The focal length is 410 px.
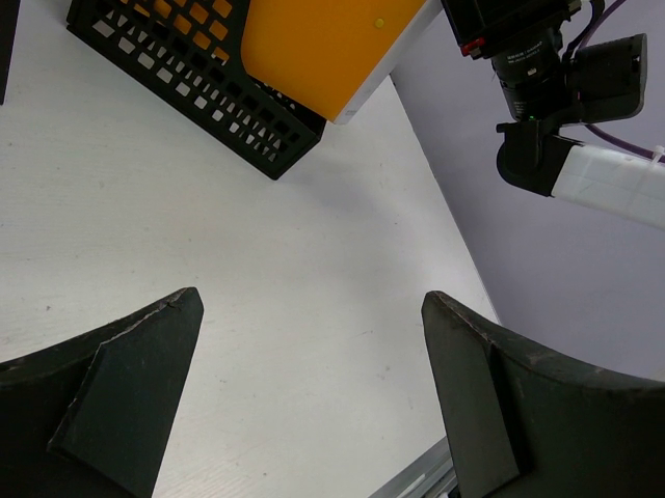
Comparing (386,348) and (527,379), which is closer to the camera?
(527,379)

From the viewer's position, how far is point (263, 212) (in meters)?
0.47

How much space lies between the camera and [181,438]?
1.039 feet

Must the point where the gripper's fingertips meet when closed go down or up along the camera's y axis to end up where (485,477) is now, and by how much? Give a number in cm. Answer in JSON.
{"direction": "down", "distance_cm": 3.5}

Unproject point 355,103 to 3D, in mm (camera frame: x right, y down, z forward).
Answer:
(33, -159, 431)

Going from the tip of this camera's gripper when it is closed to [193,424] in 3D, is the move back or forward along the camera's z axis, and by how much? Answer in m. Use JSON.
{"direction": "forward", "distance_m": 0.177}

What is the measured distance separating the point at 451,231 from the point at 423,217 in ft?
0.27

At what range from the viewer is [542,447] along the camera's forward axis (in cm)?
6.8

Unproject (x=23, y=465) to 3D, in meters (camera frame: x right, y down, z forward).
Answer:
(-0.049, 0.035, 0.066)

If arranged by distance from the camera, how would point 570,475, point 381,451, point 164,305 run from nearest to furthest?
point 570,475 → point 164,305 → point 381,451

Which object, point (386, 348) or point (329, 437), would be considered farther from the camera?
point (386, 348)

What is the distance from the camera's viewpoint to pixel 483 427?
9.3cm

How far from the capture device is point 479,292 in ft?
2.38

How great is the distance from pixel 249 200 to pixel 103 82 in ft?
0.60

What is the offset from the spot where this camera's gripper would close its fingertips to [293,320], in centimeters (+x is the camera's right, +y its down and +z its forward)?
(-2.8, 5.4, 28.4)

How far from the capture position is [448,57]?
821mm

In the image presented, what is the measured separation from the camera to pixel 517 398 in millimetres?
77

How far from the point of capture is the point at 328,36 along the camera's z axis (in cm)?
37.2

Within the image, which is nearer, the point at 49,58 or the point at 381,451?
the point at 49,58

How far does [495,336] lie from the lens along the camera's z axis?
9.6 cm

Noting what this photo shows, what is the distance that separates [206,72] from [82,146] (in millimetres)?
138

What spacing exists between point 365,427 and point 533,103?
1.247ft

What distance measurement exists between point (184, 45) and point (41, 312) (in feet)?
0.91

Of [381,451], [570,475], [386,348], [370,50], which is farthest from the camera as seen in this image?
[386,348]

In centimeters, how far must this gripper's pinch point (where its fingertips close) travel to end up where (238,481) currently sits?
25.8

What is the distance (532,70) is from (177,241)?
37.0 cm

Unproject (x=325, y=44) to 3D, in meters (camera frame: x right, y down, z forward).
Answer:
(0.001, -0.195, 0.378)
